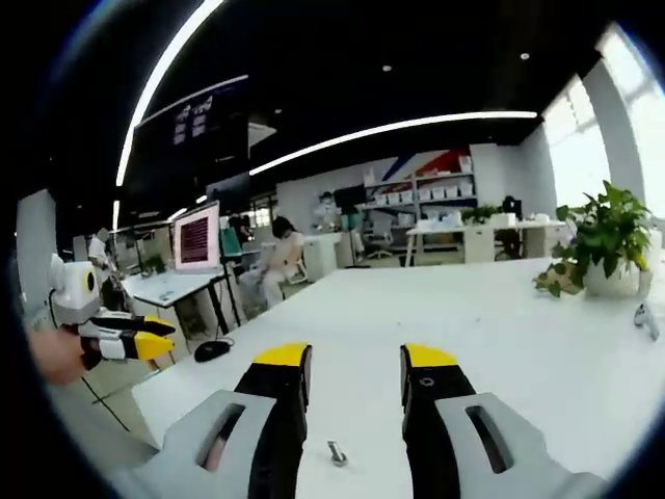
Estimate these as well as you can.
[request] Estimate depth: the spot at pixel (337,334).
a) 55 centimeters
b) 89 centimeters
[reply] a) 55 centimeters
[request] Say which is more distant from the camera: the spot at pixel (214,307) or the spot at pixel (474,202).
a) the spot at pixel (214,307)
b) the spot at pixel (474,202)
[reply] b) the spot at pixel (474,202)
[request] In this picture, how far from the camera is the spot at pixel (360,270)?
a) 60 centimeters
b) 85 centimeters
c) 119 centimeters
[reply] c) 119 centimeters
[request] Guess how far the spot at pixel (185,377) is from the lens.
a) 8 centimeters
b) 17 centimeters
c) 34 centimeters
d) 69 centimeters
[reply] c) 34 centimeters
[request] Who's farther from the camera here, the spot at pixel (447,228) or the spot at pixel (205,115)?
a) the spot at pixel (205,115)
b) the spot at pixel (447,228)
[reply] b) the spot at pixel (447,228)
